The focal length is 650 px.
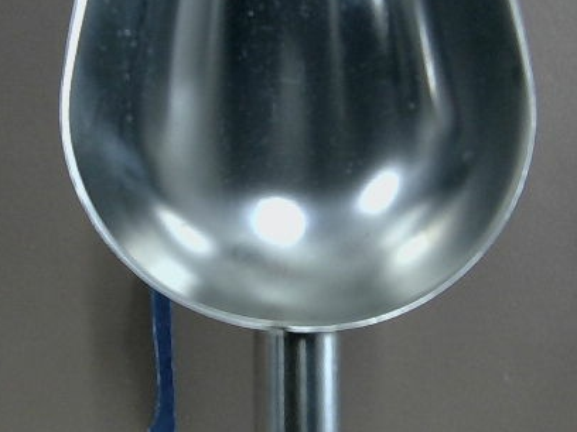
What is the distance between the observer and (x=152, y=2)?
0.471 ft

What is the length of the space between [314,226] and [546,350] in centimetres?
14.3

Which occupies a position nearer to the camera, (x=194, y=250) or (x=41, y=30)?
(x=194, y=250)

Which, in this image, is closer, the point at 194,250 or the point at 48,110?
the point at 194,250

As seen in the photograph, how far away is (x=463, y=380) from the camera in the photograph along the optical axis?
0.237 metres

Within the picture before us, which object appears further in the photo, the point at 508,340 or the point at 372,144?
the point at 508,340

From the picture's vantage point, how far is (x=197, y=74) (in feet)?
0.468

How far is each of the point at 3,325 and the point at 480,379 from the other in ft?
0.554

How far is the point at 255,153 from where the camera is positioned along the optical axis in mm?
139

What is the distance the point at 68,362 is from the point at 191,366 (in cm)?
4.3

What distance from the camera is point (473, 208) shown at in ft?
0.455

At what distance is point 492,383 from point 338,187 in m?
0.135

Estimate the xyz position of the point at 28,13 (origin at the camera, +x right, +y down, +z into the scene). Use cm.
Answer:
(-8.8, -6.9, 21.7)

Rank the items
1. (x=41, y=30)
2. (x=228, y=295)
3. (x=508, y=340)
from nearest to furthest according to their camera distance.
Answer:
(x=228, y=295)
(x=41, y=30)
(x=508, y=340)

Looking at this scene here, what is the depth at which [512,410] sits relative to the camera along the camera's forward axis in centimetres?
23.9

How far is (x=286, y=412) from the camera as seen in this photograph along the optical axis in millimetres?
119

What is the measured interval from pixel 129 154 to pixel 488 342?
157 millimetres

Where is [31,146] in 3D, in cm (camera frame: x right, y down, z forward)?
(-8.8, -2.4, 21.9)

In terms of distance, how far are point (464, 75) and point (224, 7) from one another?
0.055 m

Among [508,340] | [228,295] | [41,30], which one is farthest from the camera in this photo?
[508,340]

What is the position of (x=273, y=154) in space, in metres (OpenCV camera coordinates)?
(-0.003, -0.013, 0.140)

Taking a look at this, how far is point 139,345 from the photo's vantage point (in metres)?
0.224

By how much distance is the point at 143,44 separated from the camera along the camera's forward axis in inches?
5.61
